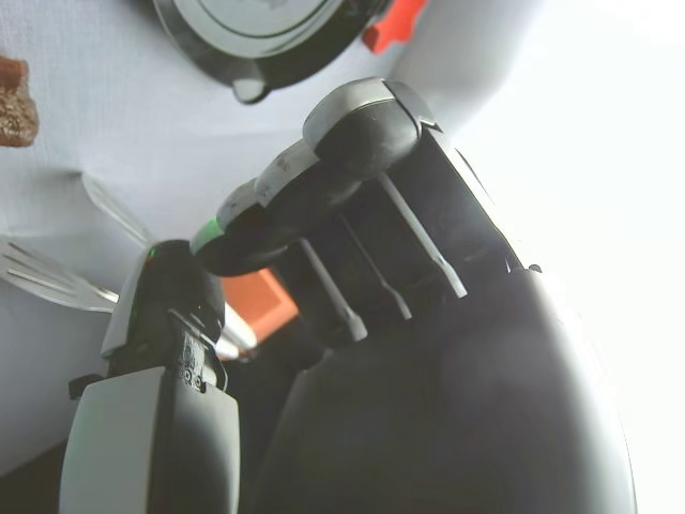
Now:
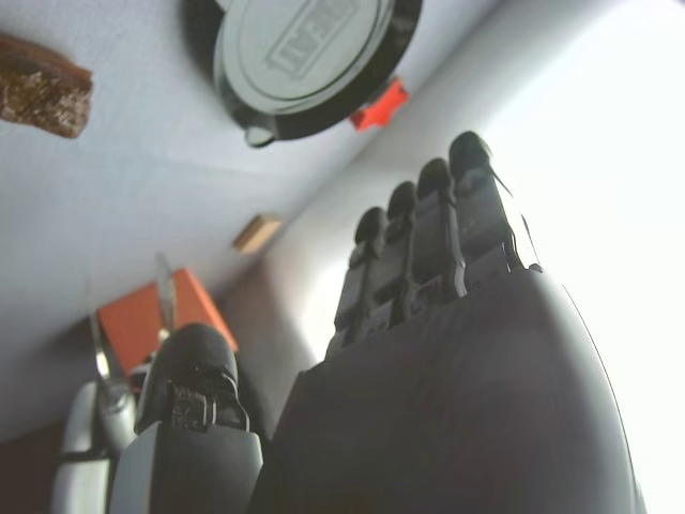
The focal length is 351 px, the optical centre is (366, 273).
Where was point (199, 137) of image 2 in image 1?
[187, 106]
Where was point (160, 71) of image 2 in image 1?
[108, 38]
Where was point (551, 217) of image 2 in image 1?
[637, 120]
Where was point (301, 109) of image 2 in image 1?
[295, 44]
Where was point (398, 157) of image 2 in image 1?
[431, 77]
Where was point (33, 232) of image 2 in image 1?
[56, 242]
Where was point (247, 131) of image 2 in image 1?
[233, 86]
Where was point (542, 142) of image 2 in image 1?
[618, 19]
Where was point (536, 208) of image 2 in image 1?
[615, 110]
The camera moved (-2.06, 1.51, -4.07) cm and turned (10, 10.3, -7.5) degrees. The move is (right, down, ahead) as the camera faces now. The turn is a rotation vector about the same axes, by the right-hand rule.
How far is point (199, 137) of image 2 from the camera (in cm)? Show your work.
In image 1: (187, 106)
Lens distortion: small
Without the rotation = (187, 106) rotated by (-10, -10.3, 7.5) degrees = (138, 137)
Disparity in x = 138 - 199 = -61 px
Pixels from centre = 138 - 366 = -228 px
Depth = (focal length × move right - pixels from centre × move ahead) / disparity = (351 × (-2.06) - (-228) × (-4.07)) / (-61) = (-723.06 - 927.96) / (-61) = -1651.02 / (-61) = 27.1 cm
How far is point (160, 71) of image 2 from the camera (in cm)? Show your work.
In image 1: (108, 38)
Lens distortion: small
Without the rotation = (108, 38) rotated by (-10, -10.3, 7.5) degrees = (66, 56)
Disparity in x = 66 - 160 = -94 px
Pixels from centre = 66 - 366 = -300 px
Depth = (focal length × move right - pixels from centre × move ahead) / disparity = (351 × (-2.06) - (-300) × (-4.07)) / (-94) = (-723.06 - 1221) / (-94) = -1944.06 / (-94) = 20.7 cm
